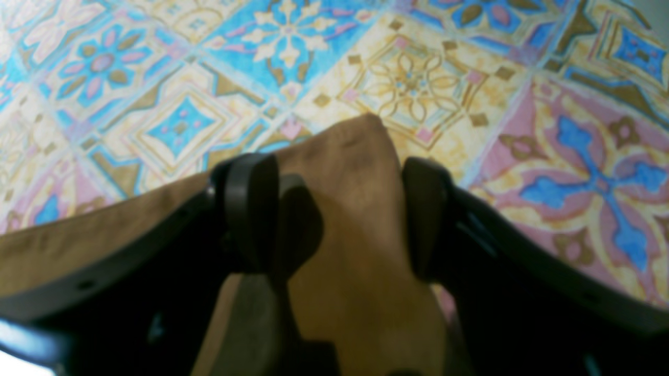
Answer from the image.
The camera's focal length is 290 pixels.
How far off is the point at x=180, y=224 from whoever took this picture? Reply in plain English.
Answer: 7.2 cm from the camera.
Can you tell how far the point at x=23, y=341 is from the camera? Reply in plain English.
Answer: The point at x=23, y=341 sits about 4.2 cm away.
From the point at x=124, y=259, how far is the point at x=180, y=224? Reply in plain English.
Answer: approx 1.4 cm
